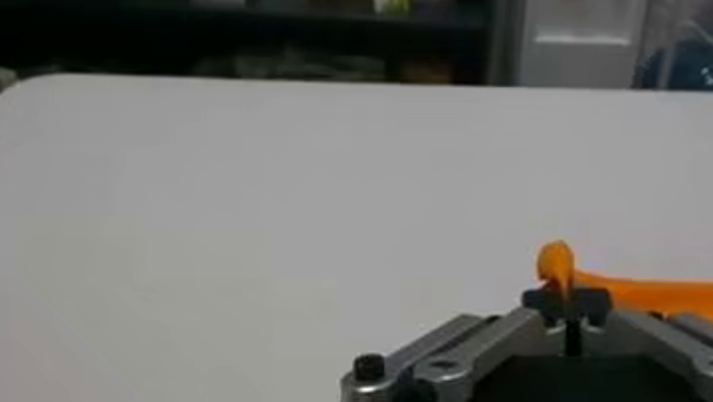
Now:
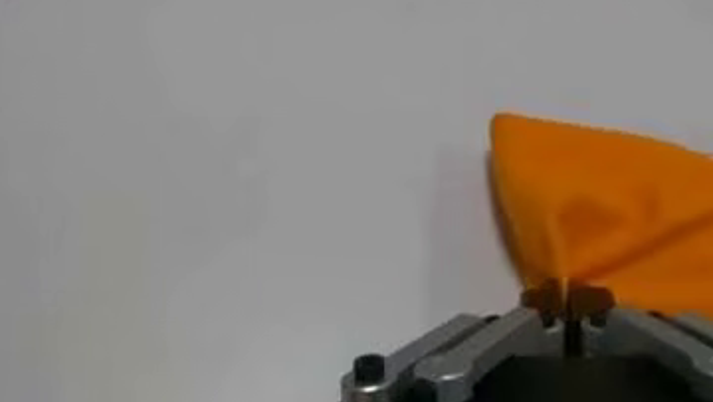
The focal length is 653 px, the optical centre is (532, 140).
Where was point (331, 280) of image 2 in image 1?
out of view
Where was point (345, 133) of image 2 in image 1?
out of view
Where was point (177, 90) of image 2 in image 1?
out of view
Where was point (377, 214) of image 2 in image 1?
out of view
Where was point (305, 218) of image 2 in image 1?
out of view
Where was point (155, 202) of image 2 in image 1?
out of view
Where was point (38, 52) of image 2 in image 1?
out of view
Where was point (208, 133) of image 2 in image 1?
out of view
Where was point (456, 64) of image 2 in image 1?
out of view
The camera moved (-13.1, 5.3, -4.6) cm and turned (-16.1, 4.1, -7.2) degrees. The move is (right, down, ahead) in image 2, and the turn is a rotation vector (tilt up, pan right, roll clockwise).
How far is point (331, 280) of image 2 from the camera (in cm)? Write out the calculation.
Match in image 1: out of view, so can't triangulate
Estimated depth ≈ 22.8 cm
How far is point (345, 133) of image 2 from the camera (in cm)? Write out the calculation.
Match in image 1: out of view, so can't triangulate
Estimated depth ≈ 27.4 cm
